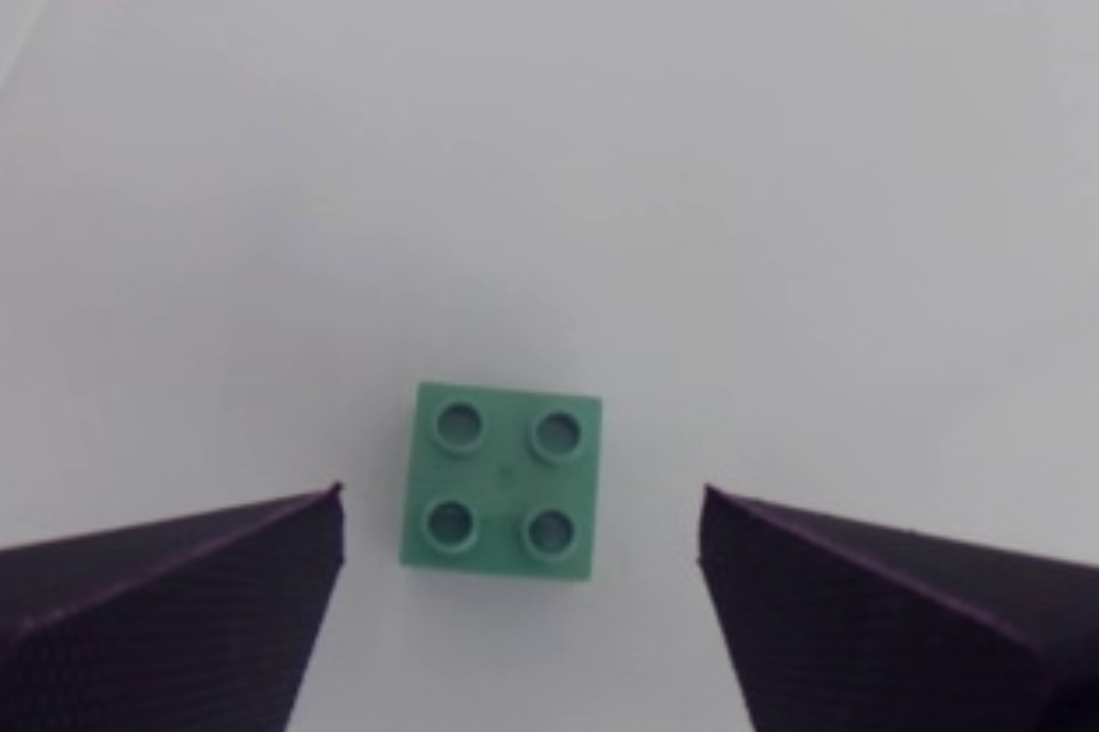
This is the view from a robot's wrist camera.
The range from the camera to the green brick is 13 cm.
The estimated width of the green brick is 3 cm.
